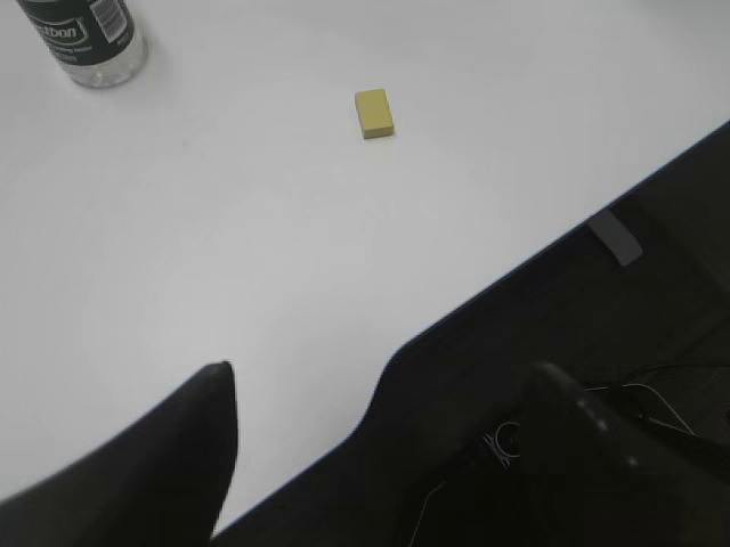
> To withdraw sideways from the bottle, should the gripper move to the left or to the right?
right
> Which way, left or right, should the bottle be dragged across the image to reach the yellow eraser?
right
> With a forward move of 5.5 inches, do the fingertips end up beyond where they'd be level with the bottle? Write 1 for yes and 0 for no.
0
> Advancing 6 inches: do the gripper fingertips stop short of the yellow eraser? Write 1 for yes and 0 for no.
1
